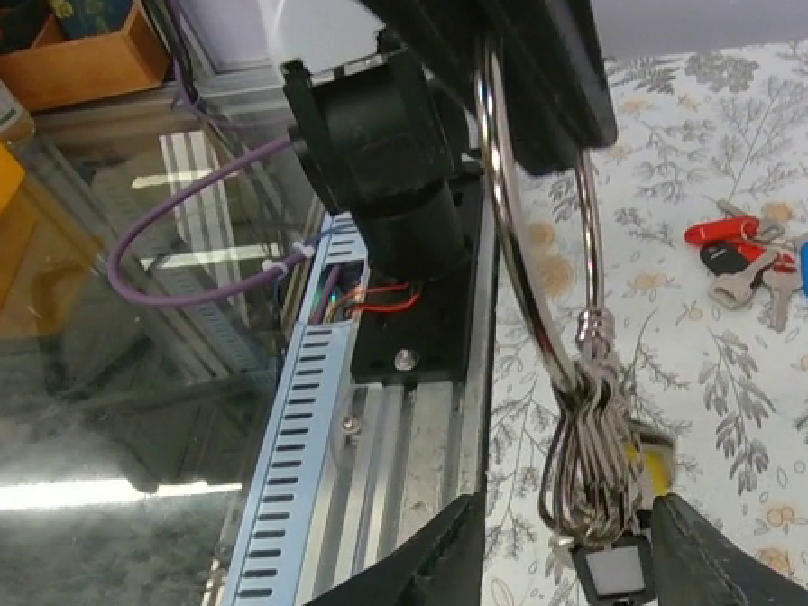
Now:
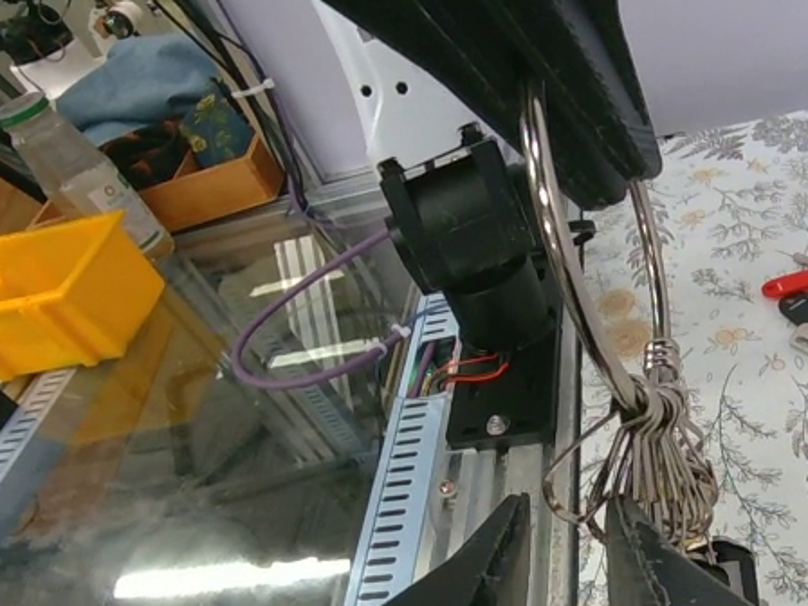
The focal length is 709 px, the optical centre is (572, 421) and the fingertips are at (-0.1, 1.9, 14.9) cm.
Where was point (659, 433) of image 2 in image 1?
[597, 414]
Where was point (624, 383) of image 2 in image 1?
[568, 368]
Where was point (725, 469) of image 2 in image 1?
[637, 418]
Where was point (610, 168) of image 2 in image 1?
[564, 135]
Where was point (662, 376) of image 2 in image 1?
[595, 349]
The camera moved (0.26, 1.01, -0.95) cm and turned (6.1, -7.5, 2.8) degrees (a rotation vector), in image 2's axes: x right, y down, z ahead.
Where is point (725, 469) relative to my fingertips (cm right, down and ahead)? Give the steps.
Match in image 1: (637, 418)
Lens distortion: small
With the camera's turn undone = (637, 418) rotated by (-6.1, 7.5, -2.8) degrees = (735, 489)
Shift in y = 489 - 469 = 20 px
Pixels from centre = 489 - 421 = 68 px
Depth = (focal length * move down - pixels from centre * move ahead) / shift = (709 * 1.01 - 68 * (-0.95)) / 20 = (716.09 - (-64.6)) / 20 = 780.69 / 20 = 39.0 cm
Right of the camera = (x - centre x) * depth / focal length = (725 - 572) * 39.0 / 709 = 8.4 cm
Down from the camera = (y - centre y) * depth / focal length = (469 - 421) * 39.0 / 709 = 2.6 cm
Offset = (right, down, depth) - fingertips = (8.4, 2.6, 39.0) - (-0.1, 1.9, 14.9) = (8.5, 0.7, 24.1) cm
Would closing now pinch that exact spot? no
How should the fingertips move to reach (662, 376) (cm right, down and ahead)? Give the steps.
Match in image 1: (595, 349)
Lens distortion: small
With the camera's turn undone = (595, 349) rotated by (-6.1, 7.5, -2.8) degrees = (687, 421)
Shift in y = 421 - 376 = 45 px
Pixels from centre = 421 - 421 = 0 px
Depth = (focal length * move down - pixels from centre * move ahead) / shift = (709 * 1.01 - 0 * (-0.95)) / 45 = (716.09 - 0) / 45 = 716.09 / 45 = 15.9 cm
Right of the camera = (x - centre x) * depth / focal length = (662 - 572) * 15.9 / 709 = 2.0 cm
Down from the camera = (y - centre y) * depth / focal length = (376 - 421) * 15.9 / 709 = -1.0 cm
Offset = (right, down, depth) - fingertips = (2.0, -1.0, 15.9) - (-0.1, 1.9, 14.9) = (2.1, -2.9, 1.0) cm
Would closing now pinch that exact spot? no
